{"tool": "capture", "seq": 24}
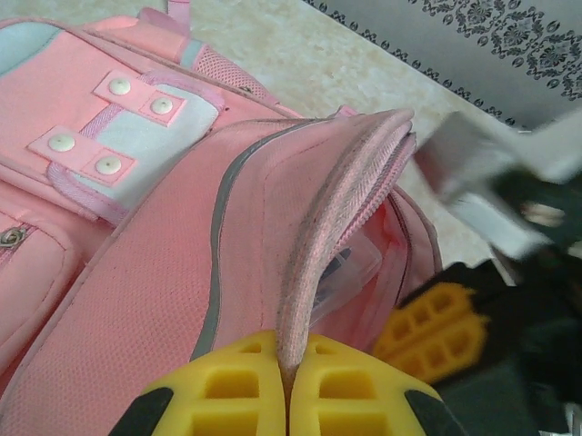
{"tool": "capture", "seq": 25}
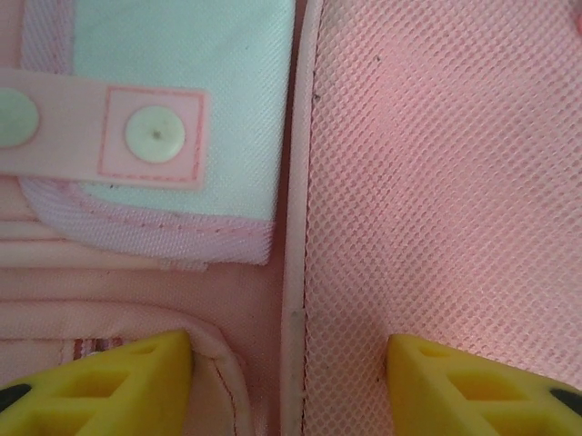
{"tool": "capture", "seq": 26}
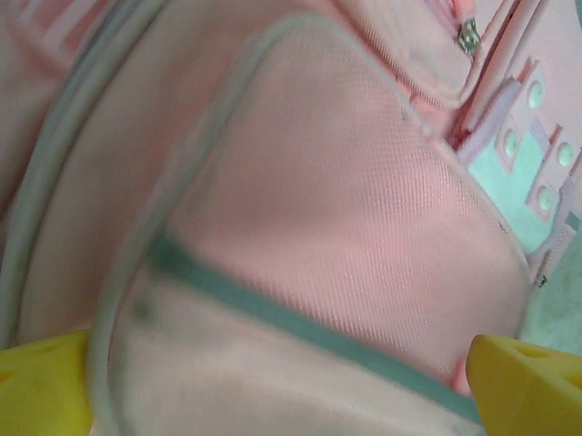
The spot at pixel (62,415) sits 7.7 cm from the camera.
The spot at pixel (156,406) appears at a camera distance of 10.2 cm.
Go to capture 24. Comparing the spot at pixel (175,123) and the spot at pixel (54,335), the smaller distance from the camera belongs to the spot at pixel (54,335).
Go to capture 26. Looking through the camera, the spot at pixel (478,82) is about 17.4 cm away.
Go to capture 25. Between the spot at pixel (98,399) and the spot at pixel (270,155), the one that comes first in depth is the spot at pixel (98,399).
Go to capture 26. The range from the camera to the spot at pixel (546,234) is 23.2 cm.
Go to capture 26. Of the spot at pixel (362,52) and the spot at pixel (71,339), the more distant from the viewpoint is the spot at pixel (362,52).
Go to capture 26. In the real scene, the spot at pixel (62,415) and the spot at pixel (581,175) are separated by 30.8 cm, point to point.
